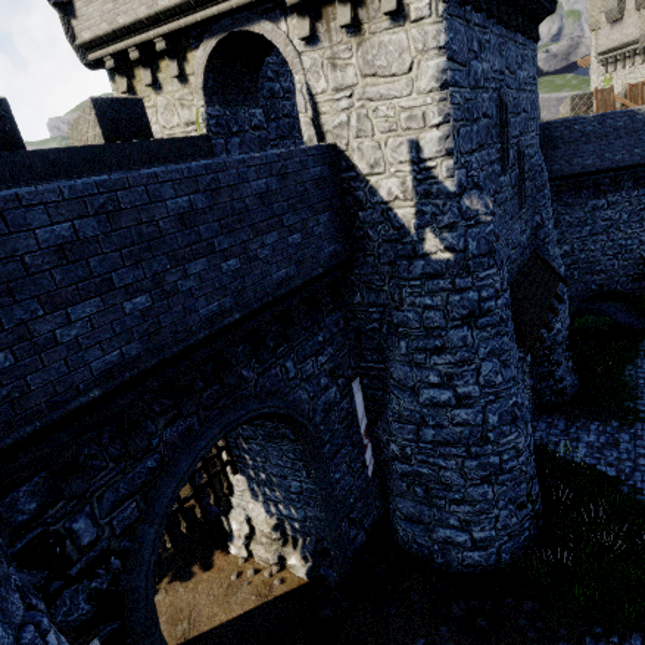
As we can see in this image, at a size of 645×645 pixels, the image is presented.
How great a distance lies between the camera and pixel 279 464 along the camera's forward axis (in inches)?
492

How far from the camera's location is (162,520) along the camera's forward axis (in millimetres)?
7668

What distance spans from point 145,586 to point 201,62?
11272mm

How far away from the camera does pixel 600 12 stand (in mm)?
27525

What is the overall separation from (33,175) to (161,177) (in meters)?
3.66

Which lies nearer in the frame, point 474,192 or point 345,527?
point 474,192

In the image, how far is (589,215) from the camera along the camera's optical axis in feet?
76.5

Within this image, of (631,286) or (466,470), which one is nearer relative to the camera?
(466,470)

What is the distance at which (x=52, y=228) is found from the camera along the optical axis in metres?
5.94

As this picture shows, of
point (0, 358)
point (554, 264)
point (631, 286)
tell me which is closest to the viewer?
point (0, 358)

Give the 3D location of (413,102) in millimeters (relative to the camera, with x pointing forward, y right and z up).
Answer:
(9557, 1884, 4463)

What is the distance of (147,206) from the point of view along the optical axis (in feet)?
22.9

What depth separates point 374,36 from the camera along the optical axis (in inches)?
374

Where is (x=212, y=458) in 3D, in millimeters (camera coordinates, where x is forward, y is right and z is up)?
(12738, -2834, -3626)

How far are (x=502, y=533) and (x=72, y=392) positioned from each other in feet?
35.2

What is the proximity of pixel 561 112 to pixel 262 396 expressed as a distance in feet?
85.2

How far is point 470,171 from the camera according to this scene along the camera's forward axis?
10.1m

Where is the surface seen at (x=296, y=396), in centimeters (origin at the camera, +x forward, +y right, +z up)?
(1080, -53, -171)

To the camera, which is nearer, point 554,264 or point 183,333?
point 183,333

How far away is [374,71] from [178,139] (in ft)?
16.4

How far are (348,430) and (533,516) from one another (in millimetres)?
5664

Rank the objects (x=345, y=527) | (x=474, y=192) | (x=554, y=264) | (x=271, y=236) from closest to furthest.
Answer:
(x=271, y=236) → (x=474, y=192) → (x=345, y=527) → (x=554, y=264)

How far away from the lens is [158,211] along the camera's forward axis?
23.3 feet
